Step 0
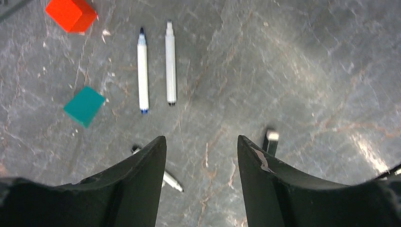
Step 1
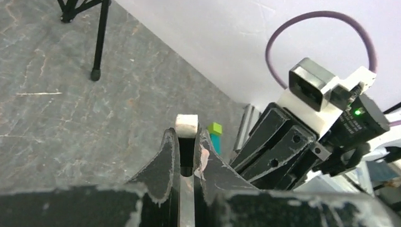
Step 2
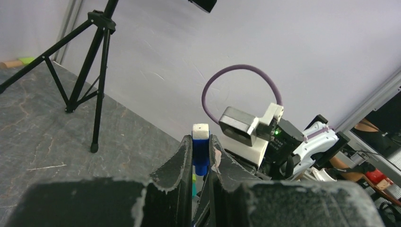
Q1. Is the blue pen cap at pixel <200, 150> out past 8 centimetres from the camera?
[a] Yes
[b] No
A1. [a]

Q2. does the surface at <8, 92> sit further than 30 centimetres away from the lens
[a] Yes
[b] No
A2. [a]

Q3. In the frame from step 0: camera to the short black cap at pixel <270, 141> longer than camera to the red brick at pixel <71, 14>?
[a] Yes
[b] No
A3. [a]

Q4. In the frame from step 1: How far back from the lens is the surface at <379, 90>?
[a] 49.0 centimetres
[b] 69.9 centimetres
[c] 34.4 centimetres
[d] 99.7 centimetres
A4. [b]

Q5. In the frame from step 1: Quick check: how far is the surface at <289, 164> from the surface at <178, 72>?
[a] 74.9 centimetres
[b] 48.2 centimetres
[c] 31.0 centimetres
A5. [b]

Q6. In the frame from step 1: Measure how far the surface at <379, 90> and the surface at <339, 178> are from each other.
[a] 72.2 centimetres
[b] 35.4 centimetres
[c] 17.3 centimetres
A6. [b]

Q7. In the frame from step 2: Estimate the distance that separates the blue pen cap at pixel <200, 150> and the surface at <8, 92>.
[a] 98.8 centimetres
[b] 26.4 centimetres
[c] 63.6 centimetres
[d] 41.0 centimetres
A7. [c]

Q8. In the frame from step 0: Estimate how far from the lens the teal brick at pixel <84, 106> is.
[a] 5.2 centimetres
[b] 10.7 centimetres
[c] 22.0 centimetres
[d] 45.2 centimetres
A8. [c]

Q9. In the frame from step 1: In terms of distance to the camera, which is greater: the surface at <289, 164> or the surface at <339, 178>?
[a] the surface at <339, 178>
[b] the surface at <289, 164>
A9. [a]

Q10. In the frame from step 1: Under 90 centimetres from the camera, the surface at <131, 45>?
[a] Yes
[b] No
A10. [a]

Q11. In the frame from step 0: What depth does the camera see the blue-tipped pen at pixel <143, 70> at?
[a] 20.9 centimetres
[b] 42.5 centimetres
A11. [a]

